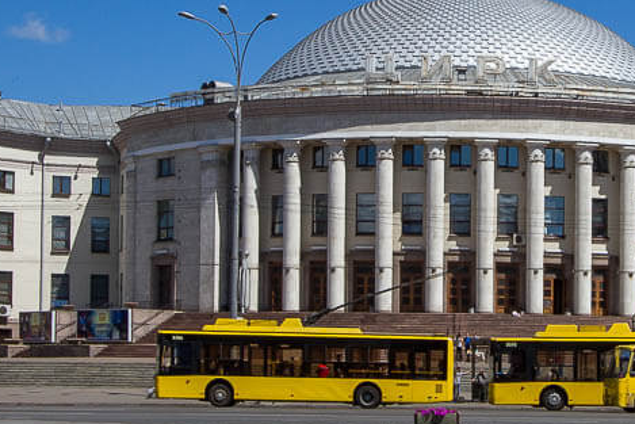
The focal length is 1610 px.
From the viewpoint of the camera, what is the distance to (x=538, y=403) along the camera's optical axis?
46.3m

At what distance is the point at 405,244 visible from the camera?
69840 mm

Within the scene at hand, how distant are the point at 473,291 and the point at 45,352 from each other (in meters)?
17.9

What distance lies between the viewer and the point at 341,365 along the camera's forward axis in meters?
45.5

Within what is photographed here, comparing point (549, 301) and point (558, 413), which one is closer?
point (558, 413)

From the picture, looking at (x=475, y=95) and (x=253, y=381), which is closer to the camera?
(x=253, y=381)

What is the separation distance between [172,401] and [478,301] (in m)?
22.6

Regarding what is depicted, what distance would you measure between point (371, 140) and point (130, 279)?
15.1 m

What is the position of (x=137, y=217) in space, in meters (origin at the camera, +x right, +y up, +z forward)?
(-8.42, -0.23, 76.51)

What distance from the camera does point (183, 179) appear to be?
243 feet

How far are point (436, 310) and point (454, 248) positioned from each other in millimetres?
3116

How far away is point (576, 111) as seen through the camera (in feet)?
227

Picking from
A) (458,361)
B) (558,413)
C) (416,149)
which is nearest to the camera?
(558,413)

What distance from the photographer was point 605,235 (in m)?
70.8

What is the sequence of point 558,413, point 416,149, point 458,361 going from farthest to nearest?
point 416,149, point 458,361, point 558,413

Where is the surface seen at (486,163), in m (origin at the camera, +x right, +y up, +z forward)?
(7.26, 2.08, 68.74)

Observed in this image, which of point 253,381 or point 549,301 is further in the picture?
point 549,301

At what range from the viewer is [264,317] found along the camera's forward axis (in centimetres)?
6817

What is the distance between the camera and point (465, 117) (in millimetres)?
69092

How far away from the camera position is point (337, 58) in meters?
78.2

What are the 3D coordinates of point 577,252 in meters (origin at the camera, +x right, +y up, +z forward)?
(11.32, -1.79, 69.61)

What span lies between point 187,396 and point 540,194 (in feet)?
89.2

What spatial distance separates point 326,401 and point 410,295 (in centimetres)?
2355
